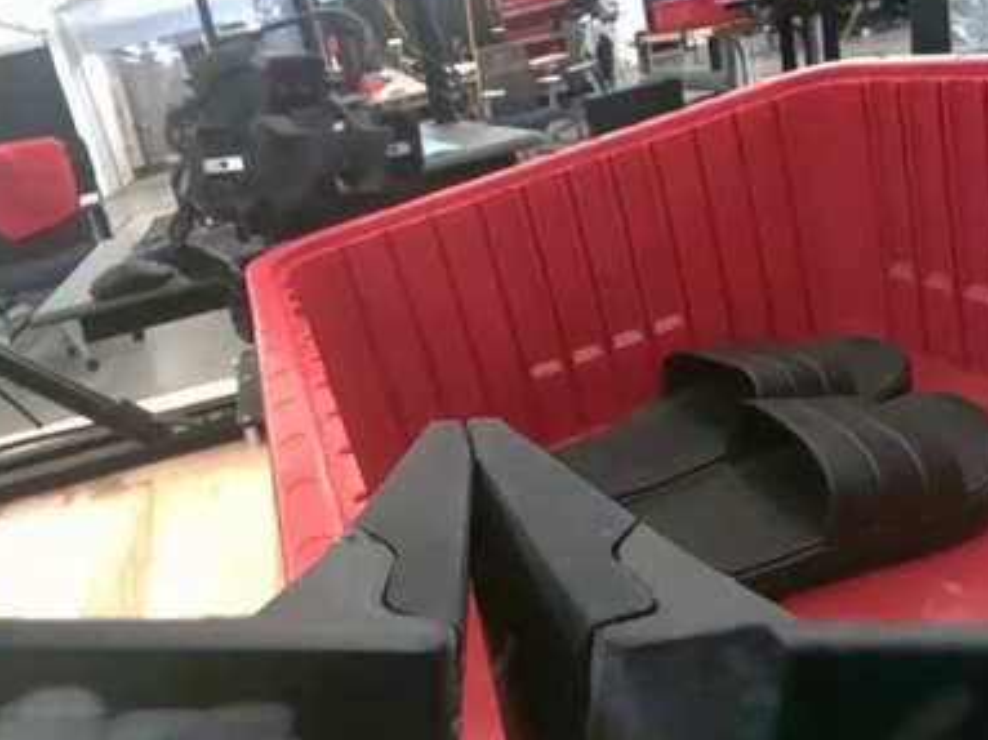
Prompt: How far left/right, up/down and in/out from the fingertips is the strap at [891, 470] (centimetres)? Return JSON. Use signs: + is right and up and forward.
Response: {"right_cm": 23.7, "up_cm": -16.4, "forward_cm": 25.7}

